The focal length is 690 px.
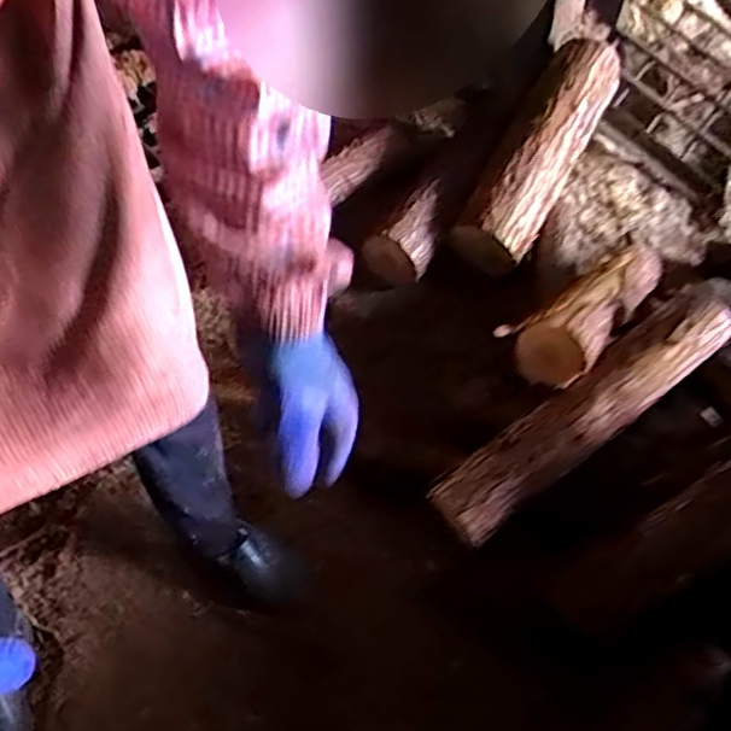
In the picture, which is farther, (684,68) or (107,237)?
(684,68)

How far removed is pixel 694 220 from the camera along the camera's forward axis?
1583 millimetres

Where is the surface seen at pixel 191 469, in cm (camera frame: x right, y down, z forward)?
(-20.5, 12.3, 81.5)

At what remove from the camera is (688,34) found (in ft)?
6.588

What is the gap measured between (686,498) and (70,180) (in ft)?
2.815

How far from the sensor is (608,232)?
155.1 centimetres

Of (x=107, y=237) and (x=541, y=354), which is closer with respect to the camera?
(x=107, y=237)

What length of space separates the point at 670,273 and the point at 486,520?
2.813 ft

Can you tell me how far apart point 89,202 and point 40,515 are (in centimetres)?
72.0

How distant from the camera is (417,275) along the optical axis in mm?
1330

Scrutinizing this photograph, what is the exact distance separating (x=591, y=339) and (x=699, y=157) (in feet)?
2.962

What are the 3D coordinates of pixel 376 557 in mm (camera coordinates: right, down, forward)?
(18, 299, 1075)

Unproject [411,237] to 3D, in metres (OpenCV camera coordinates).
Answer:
(0.089, -0.245, 1.323)

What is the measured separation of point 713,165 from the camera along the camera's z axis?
1.623m

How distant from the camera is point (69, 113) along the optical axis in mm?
476

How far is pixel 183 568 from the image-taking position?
104.6 cm

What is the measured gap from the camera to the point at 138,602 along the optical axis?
1.010 meters

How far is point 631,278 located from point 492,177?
379 millimetres

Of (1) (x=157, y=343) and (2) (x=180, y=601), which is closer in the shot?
(1) (x=157, y=343)

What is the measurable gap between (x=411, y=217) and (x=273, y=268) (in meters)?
0.994

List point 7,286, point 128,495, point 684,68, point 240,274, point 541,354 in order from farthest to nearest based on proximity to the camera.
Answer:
1. point 684,68
2. point 128,495
3. point 541,354
4. point 7,286
5. point 240,274

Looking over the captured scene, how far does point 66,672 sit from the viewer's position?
94.0 centimetres

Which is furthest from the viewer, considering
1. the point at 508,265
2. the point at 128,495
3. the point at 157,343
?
the point at 508,265
